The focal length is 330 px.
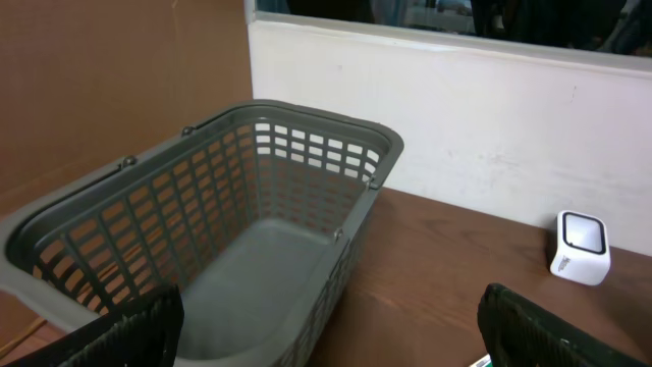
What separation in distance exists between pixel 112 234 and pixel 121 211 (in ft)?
0.104

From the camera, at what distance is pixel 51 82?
437mm

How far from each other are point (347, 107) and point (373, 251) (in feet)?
1.154

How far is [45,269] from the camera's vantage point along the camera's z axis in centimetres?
32.2

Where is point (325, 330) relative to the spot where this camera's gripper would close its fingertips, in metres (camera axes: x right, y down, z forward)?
(-0.004, 0.203, 0.437)

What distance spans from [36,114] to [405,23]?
2.174 ft

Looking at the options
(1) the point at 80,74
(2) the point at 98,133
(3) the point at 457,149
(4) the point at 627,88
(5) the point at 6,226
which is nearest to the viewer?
(5) the point at 6,226

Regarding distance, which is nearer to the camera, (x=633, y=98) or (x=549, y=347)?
(x=549, y=347)

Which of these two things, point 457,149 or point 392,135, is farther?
point 457,149

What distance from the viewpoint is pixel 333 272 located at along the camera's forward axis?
30.5 cm

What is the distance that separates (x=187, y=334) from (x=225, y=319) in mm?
56

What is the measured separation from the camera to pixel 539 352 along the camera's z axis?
6.9 centimetres

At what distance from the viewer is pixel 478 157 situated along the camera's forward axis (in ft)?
2.431

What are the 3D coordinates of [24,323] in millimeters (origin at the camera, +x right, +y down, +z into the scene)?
(-468, 215, 505)

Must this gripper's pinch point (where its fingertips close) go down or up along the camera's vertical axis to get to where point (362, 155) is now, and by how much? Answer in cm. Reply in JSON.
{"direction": "up", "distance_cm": 8.0}

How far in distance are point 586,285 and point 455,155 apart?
35.4 centimetres

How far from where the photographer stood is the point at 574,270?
621 mm

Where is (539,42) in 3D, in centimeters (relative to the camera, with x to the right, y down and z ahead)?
(40.4, -27.1, 62.7)

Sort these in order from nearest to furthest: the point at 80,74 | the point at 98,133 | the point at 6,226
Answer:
1. the point at 6,226
2. the point at 80,74
3. the point at 98,133

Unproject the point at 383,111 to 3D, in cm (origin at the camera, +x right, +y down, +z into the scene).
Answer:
(12.9, -17.0, 77.8)

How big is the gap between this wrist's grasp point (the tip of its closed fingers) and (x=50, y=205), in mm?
353

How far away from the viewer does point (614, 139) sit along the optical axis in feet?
2.036

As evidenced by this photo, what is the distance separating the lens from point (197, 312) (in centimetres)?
52.0

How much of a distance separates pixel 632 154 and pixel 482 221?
300 millimetres

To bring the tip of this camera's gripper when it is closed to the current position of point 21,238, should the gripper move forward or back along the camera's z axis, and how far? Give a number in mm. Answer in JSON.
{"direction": "forward", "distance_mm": 204}

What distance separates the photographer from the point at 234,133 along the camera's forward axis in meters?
0.566

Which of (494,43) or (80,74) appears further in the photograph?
(494,43)
